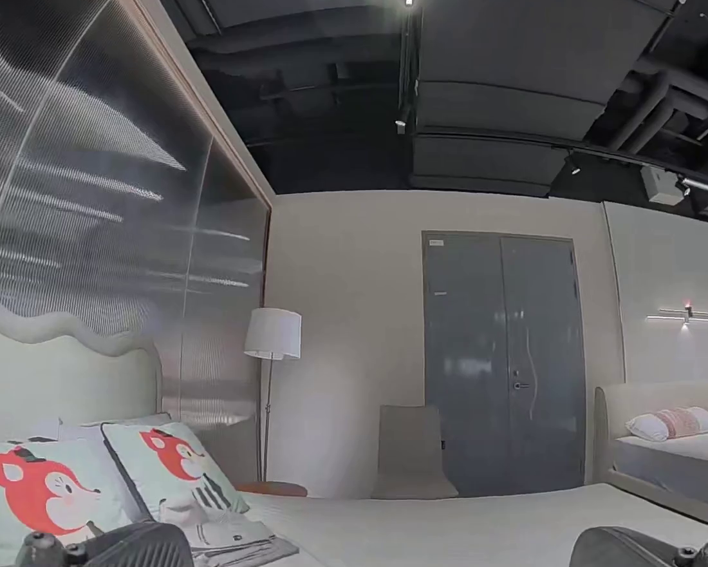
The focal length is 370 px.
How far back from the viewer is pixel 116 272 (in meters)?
1.357

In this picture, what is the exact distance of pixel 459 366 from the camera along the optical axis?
2.842m

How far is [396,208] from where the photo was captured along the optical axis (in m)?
3.313

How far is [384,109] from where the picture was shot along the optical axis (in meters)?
3.599

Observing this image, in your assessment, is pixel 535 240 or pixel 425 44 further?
pixel 535 240

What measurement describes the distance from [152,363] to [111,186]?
2.583ft

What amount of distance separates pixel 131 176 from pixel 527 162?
280.6cm

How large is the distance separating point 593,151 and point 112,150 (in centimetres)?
313.5

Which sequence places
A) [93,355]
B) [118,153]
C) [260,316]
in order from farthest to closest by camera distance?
[260,316] → [118,153] → [93,355]

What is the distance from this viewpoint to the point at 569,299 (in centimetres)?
290.4

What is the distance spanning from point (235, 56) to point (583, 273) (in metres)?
3.617

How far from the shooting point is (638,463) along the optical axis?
187.3 centimetres

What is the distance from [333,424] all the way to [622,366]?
8.708 feet

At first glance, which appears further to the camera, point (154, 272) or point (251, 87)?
point (251, 87)

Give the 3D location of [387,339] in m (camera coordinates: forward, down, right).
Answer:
(2.964, 0.454, 0.271)

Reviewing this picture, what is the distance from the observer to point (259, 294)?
10.105 ft

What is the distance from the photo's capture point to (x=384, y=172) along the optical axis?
3.451 m

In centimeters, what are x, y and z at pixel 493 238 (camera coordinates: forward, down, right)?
(313.9, -43.5, 123.4)

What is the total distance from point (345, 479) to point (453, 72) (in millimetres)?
3018

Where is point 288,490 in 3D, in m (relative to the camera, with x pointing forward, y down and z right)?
(1.702, 1.076, -0.373)

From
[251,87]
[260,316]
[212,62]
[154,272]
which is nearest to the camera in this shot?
[154,272]

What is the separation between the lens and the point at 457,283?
10.010ft

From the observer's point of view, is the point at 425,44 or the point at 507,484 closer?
the point at 425,44
